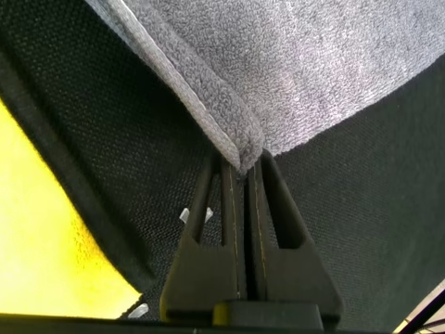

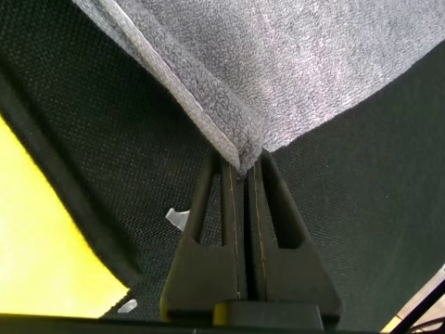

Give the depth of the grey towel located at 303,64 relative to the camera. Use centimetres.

16

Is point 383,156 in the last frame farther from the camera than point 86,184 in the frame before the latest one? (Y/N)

Y

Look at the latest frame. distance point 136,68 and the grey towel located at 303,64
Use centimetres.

9

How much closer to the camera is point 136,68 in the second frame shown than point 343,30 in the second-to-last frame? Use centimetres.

3

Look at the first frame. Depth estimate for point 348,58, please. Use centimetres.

16

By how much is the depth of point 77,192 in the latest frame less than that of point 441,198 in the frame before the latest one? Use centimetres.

14

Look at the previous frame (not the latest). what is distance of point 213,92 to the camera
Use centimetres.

12

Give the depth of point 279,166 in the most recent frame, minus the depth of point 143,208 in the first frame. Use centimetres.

5

